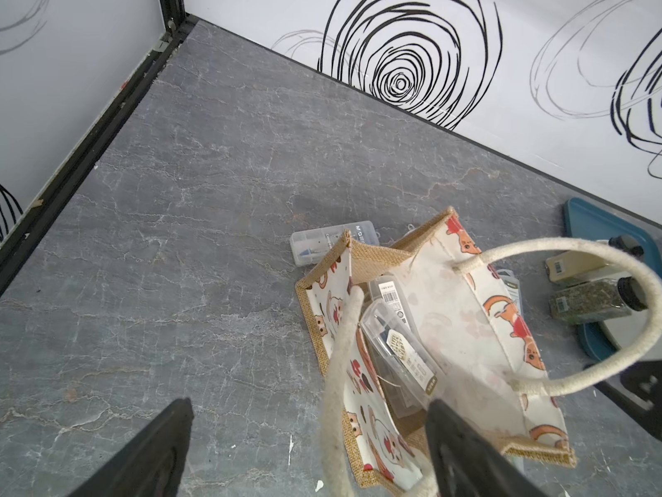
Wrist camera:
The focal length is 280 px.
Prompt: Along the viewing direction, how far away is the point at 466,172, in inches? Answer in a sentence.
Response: Looking through the camera, the point at 466,172 is about 21.3 inches away.

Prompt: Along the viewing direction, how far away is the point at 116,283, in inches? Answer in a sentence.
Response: Looking through the camera, the point at 116,283 is about 11.4 inches away.

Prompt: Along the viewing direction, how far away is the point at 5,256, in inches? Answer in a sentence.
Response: Looking through the camera, the point at 5,256 is about 11.6 inches away.

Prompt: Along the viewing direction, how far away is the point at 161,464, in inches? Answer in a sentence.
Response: Looking through the camera, the point at 161,464 is about 2.8 inches away.

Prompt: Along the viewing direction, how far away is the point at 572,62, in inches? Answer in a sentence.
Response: Looking through the camera, the point at 572,62 is about 19.2 inches away.

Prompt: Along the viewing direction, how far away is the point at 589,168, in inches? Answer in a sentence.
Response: Looking through the camera, the point at 589,168 is about 24.6 inches away.

